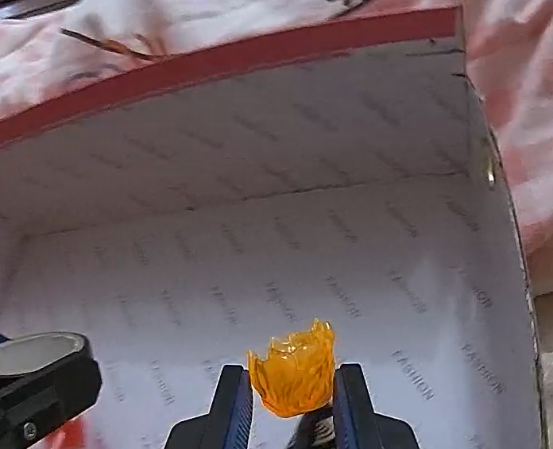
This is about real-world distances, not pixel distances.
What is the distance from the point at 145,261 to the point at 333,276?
101 millimetres

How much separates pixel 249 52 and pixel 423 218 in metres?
0.103

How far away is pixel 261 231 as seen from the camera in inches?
9.23

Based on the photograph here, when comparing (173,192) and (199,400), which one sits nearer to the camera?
(199,400)

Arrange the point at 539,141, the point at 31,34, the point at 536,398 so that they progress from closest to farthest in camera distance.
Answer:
the point at 536,398 → the point at 539,141 → the point at 31,34

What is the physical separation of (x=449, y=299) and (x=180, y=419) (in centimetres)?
12.2

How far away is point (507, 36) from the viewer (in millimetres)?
198

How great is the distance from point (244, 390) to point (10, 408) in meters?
0.072

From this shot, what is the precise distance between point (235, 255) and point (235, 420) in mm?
139

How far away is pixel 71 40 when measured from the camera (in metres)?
0.280

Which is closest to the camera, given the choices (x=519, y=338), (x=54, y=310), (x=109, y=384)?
(x=519, y=338)

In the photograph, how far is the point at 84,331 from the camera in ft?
0.773

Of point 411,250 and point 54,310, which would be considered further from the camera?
point 54,310

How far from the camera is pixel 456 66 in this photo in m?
0.166

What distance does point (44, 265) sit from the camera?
275 mm

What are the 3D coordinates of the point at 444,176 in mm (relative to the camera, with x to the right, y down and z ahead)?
(78, -23, 218)

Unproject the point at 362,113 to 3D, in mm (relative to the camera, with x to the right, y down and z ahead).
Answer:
(35, -46, 194)

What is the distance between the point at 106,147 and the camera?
225 millimetres

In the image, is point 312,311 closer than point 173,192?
Yes

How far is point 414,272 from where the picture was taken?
0.197m

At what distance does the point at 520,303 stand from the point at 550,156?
0.087m

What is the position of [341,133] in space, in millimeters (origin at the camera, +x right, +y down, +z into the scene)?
(28, -39, 206)

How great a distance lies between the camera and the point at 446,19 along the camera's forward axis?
149 mm
